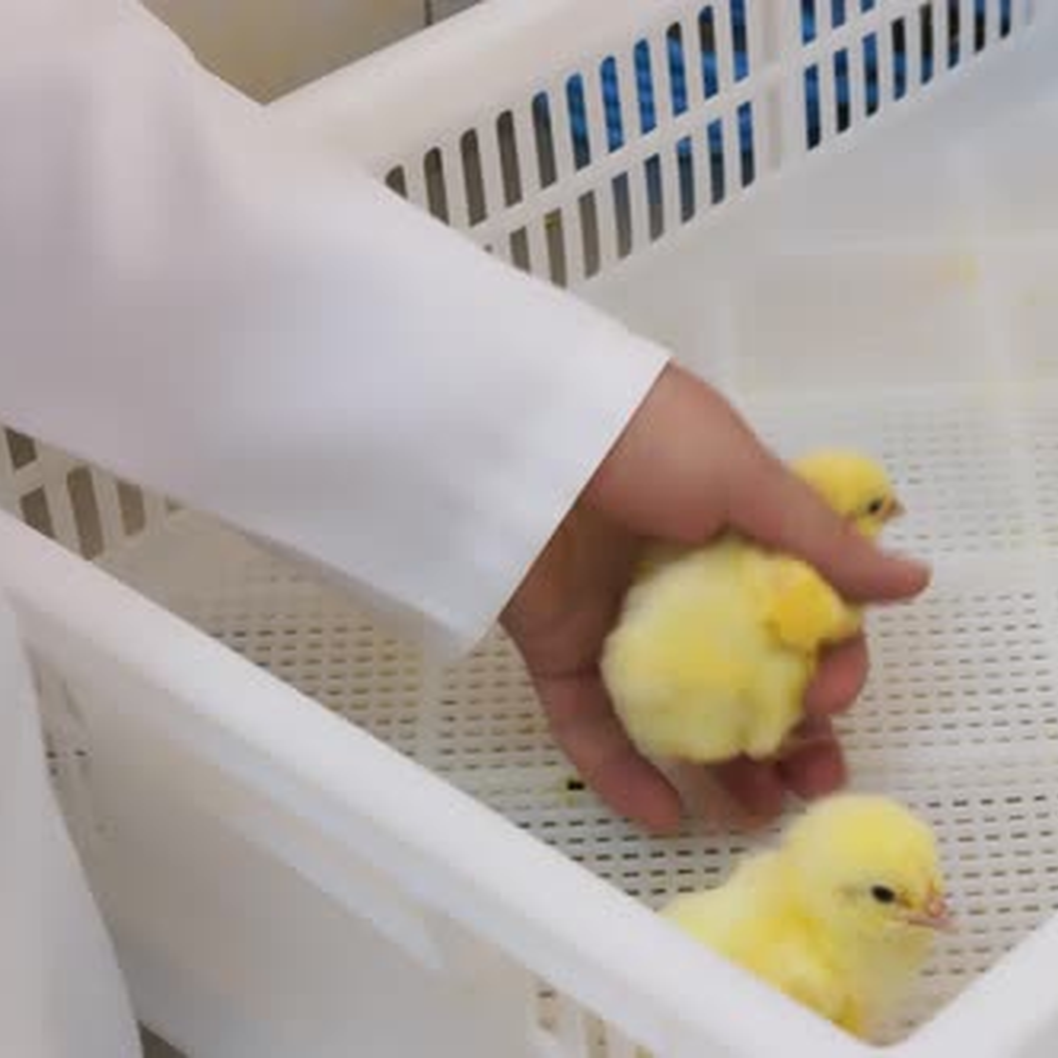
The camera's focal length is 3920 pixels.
Set the gripper width for the chick in hand seen at 734,632: how wide is it? Use centimeters. Leave out the unit.
5.6
Compute the real length of the chick in hand seen at 734,632. Use centimeters. Leave out the unit.
10.1
camera to the perforated plastic tray seen at 1040,447 distance pls
Use centimeters. Leave out the unit.
124.9
Please give distance of the perforated plastic tray seen at 1040,447 from the chick in hand seen at 734,632. Use centimeters. Leave out the unit.
20.8
